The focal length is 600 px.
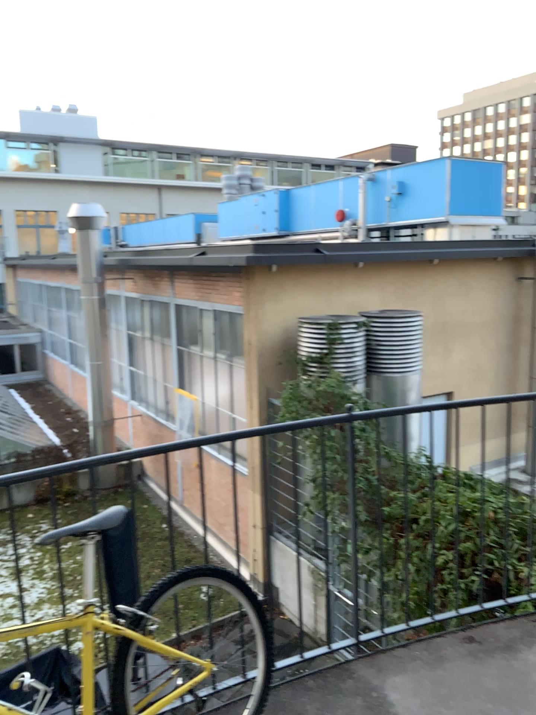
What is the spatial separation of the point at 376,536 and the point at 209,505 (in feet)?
2.54

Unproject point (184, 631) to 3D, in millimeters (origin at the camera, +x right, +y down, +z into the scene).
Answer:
(-291, 991, 2104)

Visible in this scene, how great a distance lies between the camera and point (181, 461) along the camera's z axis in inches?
83.4

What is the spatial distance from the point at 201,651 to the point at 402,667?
851mm

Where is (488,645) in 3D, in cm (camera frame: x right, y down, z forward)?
(93, 124, 251)

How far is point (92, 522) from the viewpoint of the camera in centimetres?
190

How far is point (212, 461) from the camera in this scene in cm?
214

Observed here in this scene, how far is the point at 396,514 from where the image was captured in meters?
2.52

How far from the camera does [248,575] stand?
225 cm

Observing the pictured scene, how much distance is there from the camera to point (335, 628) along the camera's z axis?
246 centimetres

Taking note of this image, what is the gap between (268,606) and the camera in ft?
7.50

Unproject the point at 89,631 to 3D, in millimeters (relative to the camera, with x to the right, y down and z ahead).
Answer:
(-529, 838, 1779)

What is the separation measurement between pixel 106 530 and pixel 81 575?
0.15m

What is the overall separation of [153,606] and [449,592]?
4.46ft

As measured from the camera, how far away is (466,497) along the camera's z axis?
2.63m

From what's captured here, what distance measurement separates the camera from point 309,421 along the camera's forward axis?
89.9 inches
